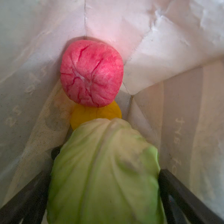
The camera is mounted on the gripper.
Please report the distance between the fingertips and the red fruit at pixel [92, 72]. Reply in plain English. Around 7.9cm, I'd say.
